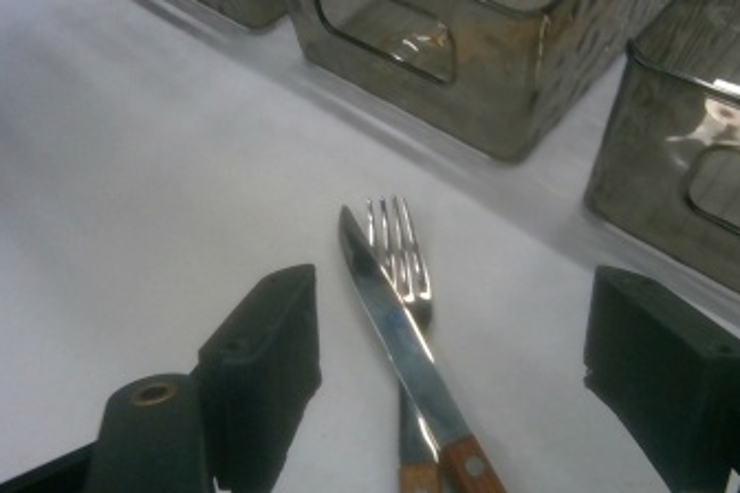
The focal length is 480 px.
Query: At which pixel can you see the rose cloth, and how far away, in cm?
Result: No rose cloth visible
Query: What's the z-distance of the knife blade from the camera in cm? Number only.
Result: 18.5
